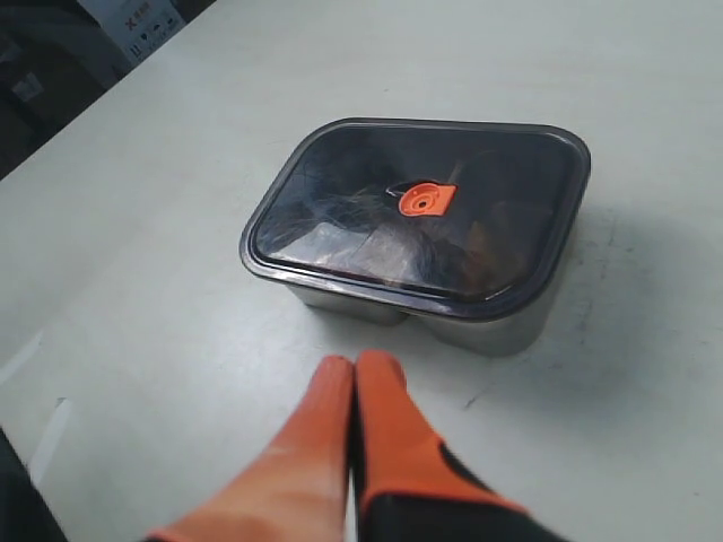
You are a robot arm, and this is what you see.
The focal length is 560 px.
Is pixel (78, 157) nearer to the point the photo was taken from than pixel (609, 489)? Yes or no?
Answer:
No
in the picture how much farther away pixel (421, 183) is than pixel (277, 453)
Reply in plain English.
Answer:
Pixel (421, 183) sits 11.6 inches further back.
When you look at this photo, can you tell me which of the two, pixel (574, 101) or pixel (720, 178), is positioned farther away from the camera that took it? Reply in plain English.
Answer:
That would be pixel (574, 101).
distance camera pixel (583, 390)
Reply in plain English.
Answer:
It's 12.4 inches away.
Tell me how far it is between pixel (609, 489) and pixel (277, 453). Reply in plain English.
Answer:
Close to 10.2 inches.
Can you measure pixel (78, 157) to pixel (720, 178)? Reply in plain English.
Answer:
Best guess: 28.8 inches.
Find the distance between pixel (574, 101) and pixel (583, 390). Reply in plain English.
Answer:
The distance is about 10.1 inches.
